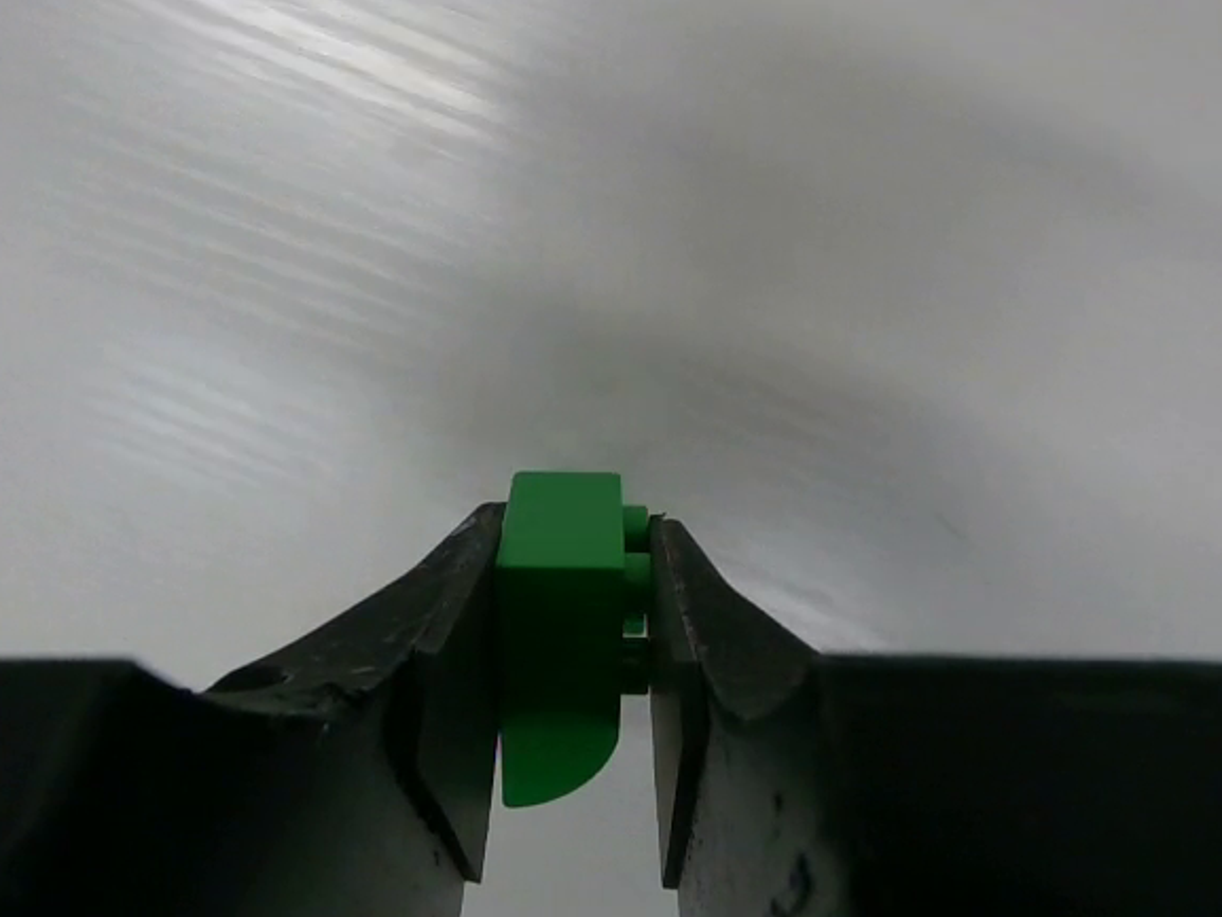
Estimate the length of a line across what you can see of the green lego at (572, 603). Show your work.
Physical size ≈ 5.3 cm
Endpoints: (572, 473), (572, 790)
Size in pixels = 790 − 473 = 317 px
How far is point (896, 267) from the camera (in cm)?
17.5
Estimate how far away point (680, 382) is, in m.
0.18
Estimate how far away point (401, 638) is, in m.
0.09
